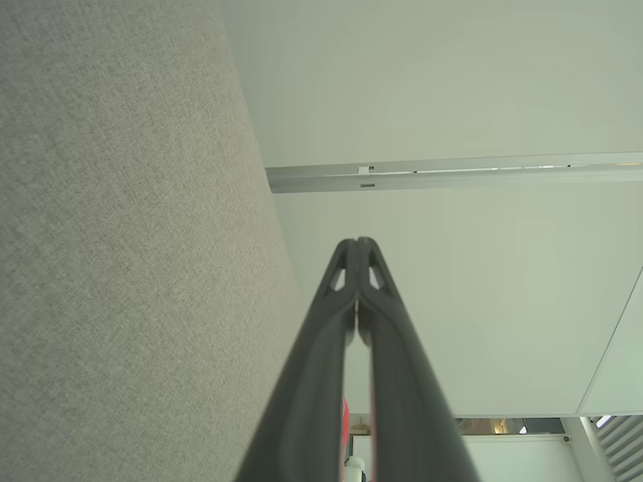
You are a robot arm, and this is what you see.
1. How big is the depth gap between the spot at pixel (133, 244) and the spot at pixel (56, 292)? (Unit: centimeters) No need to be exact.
The additional distance from the camera to the spot at pixel (133, 244), beyond the spot at pixel (56, 292), is 4 cm.
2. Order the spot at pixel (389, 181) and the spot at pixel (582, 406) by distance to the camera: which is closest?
Measured from the camera, the closer of the spot at pixel (389, 181) and the spot at pixel (582, 406) is the spot at pixel (389, 181).
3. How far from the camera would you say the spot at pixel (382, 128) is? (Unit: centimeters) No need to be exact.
The camera's distance to the spot at pixel (382, 128) comes out to 67 cm.
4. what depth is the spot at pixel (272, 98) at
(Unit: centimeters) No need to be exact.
The z-distance from the camera to the spot at pixel (272, 98) is 67 cm.
